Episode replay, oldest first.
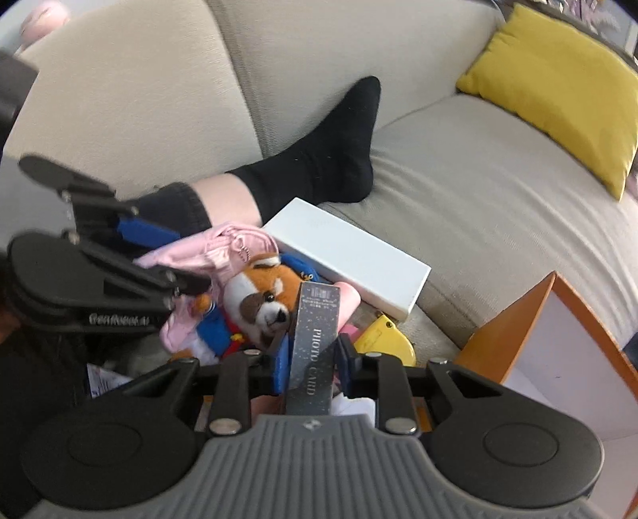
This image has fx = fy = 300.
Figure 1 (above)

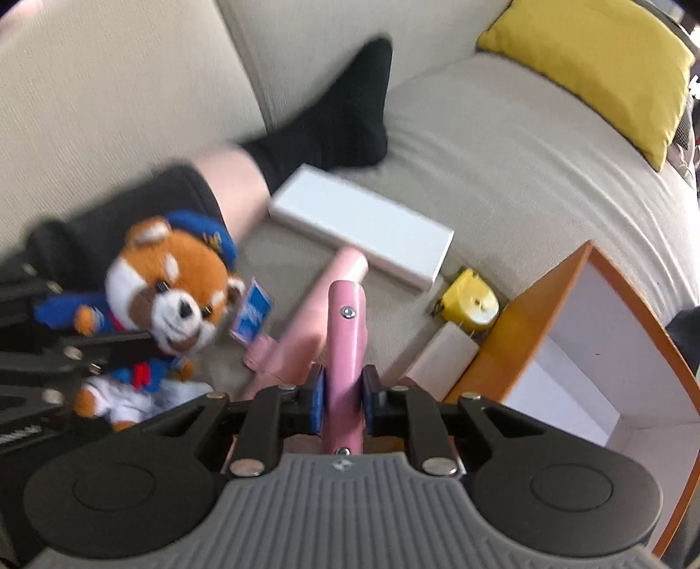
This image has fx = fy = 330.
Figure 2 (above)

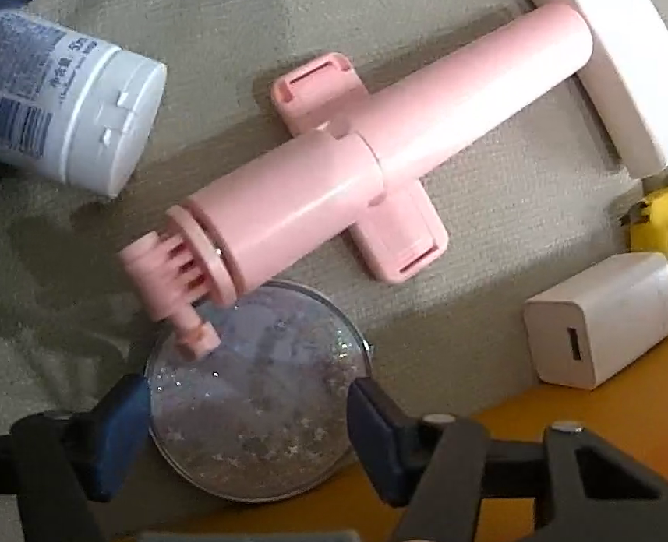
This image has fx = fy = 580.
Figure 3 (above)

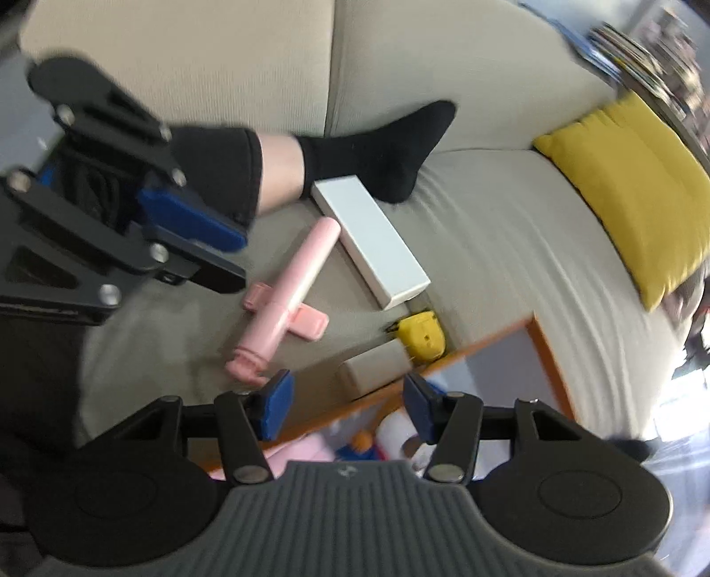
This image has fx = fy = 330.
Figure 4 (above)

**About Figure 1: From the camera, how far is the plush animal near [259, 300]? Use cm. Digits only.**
20.1

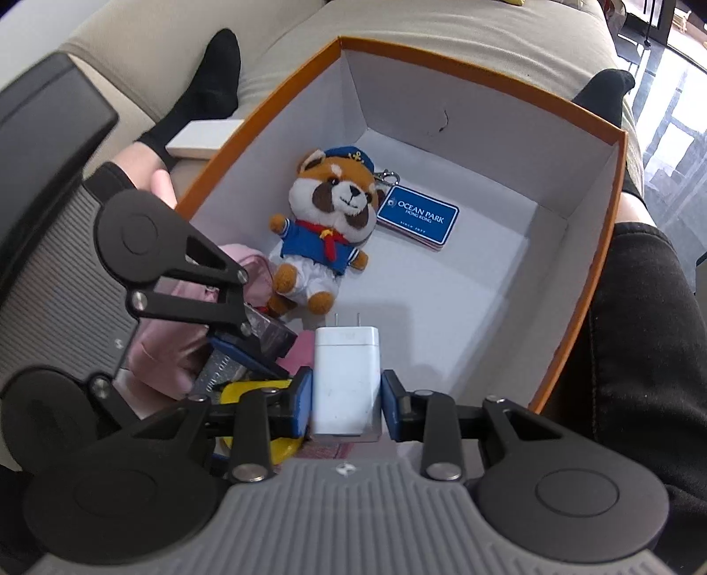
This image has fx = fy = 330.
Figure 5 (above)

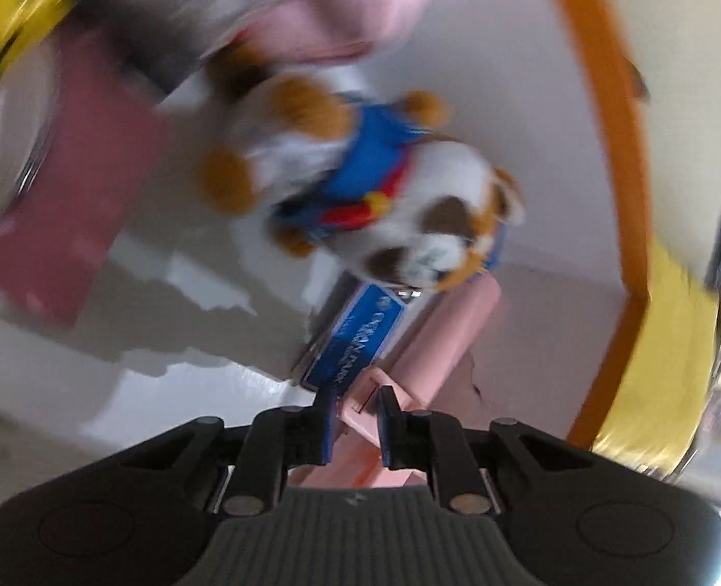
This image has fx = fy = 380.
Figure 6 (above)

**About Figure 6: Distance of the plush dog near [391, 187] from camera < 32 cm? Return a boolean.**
true

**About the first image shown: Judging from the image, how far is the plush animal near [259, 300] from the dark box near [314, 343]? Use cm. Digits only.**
8.2

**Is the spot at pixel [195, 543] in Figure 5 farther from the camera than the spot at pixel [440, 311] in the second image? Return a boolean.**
false

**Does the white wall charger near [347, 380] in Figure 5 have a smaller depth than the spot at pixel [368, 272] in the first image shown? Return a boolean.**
true

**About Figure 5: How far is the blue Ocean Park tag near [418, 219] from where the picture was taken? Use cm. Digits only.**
24.8

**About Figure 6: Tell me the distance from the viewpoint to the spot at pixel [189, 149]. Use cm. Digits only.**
14.6

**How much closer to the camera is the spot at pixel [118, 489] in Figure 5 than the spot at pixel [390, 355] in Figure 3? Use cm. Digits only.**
14.7

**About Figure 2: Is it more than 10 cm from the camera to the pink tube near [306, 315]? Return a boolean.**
true

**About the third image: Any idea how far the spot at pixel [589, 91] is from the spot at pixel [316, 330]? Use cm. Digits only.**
14.6

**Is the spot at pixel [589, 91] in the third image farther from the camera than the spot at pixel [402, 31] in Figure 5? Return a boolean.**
false

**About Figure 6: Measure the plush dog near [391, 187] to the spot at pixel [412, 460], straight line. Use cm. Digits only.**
9.3

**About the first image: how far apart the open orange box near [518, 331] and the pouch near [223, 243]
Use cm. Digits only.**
21.0

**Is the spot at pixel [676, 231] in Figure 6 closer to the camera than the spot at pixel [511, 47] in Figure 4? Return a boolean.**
false

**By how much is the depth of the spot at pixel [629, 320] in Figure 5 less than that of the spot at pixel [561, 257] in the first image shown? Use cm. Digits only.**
13.2

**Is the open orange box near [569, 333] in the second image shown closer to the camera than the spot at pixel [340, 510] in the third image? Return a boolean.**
false

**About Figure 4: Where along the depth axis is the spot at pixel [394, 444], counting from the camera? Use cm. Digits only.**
23.5

